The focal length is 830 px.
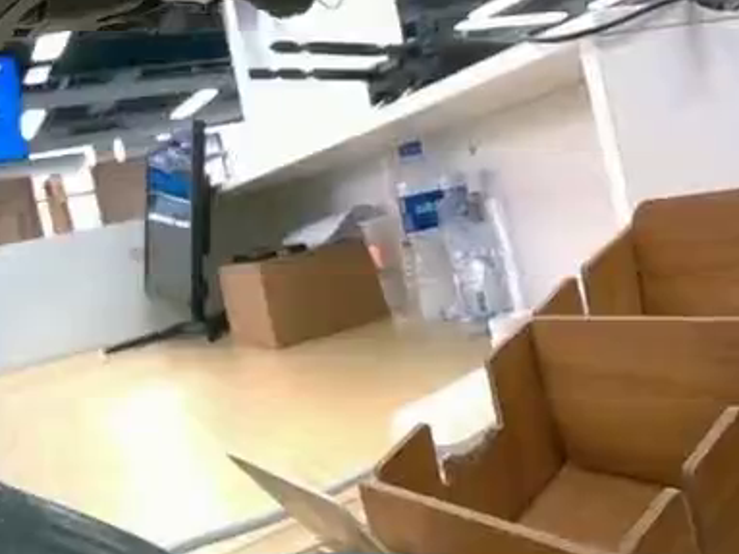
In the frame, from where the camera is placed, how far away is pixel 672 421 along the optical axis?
0.752 feet

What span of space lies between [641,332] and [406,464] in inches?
3.11

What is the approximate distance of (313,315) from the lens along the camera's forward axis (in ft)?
3.879

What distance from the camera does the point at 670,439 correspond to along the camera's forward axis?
0.757ft

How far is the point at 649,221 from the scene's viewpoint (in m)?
0.282

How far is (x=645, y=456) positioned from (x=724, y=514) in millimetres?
70

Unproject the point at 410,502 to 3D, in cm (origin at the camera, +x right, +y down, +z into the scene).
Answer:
(1.1, 5.9, 22.2)

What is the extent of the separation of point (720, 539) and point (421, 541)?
0.079m

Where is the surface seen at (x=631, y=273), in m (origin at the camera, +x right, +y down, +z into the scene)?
(0.094, -0.001, 0.291)

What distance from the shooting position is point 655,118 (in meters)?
0.517

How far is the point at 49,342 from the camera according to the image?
1718 millimetres

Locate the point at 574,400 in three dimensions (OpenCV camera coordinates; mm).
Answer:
(66, 39, 263)

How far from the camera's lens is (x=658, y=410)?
0.232 meters

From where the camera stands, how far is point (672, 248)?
27.6 cm

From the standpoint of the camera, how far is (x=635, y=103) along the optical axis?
51.5 cm
